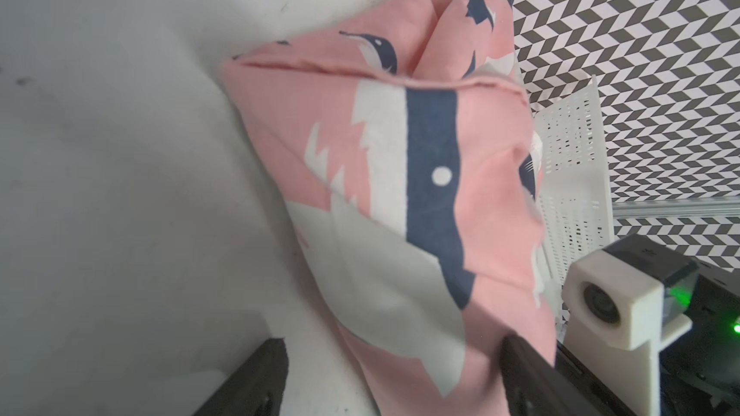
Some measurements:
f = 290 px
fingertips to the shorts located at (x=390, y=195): 0.049 m
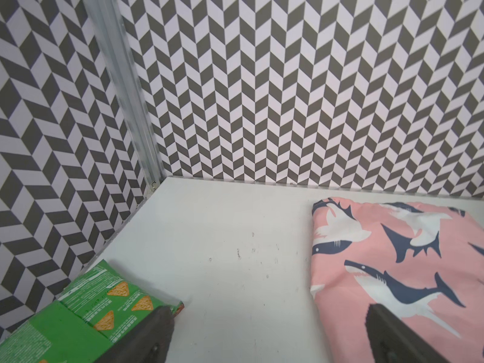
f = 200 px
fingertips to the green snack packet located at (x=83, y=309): 0.239 m
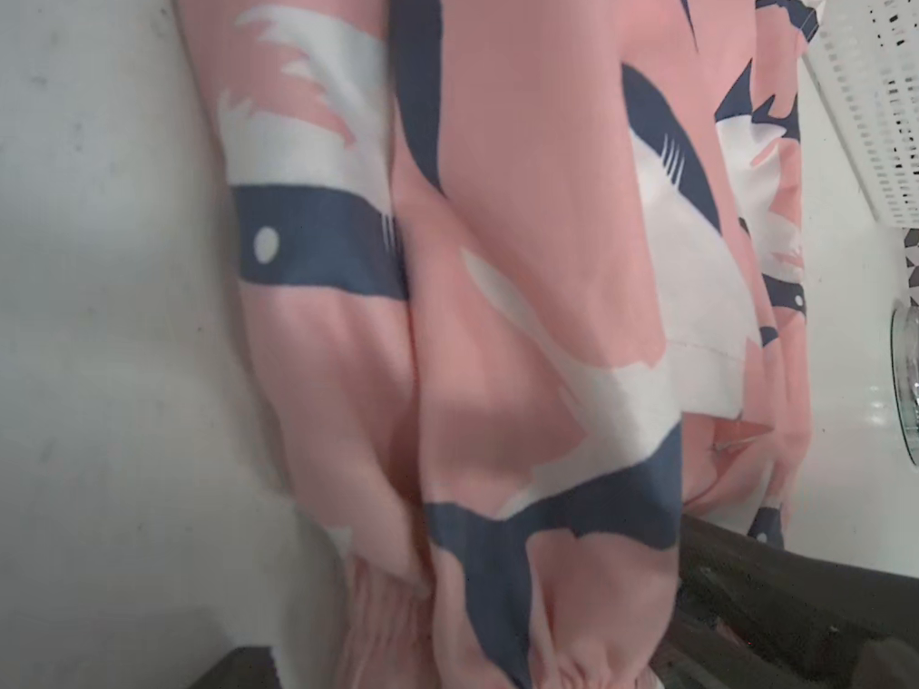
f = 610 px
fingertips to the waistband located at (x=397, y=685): 0.026 m
